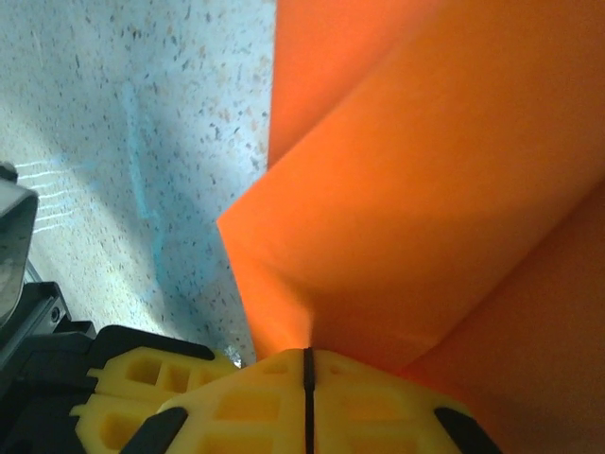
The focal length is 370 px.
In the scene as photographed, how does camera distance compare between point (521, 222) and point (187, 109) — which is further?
point (187, 109)

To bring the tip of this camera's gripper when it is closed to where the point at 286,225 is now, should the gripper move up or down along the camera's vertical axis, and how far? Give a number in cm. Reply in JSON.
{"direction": "up", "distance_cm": 3.6}

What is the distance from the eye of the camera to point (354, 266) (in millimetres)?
71

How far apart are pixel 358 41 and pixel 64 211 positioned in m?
0.278

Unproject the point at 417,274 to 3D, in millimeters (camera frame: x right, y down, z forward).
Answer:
(19, 8, 63)

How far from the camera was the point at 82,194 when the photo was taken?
0.727 feet

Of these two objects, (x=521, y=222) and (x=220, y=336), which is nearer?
(x=521, y=222)

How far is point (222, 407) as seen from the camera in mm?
66

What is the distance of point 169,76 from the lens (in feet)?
0.375

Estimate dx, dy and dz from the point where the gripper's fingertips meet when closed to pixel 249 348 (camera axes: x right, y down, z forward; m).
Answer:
(-0.021, 0.007, 0.038)

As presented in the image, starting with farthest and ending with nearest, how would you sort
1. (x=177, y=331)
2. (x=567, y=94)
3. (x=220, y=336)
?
(x=177, y=331) → (x=220, y=336) → (x=567, y=94)

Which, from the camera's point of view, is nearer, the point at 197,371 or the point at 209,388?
the point at 209,388

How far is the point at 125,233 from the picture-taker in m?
0.187

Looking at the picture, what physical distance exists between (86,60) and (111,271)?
0.125 m

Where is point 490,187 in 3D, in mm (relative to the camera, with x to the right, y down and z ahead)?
(26, -6, 52)

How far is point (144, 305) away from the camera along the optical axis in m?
0.201

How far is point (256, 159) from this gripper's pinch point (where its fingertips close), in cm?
5.5

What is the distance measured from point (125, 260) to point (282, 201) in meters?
0.155

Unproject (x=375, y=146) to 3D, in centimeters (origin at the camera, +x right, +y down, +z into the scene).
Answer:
(1.2, -1.4, 6.0)

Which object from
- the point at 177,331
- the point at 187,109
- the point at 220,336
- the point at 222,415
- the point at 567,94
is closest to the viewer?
the point at 567,94

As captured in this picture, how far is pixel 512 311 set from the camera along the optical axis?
0.057 meters

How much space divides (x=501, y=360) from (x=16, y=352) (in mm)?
131

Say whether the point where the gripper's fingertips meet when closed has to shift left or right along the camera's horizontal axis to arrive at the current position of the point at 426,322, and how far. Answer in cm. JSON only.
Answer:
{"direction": "right", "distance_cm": 2.1}

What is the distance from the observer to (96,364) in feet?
0.374

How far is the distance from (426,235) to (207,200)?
80 mm

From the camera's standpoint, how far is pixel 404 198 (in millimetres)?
60

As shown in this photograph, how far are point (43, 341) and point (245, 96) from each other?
3.92 inches
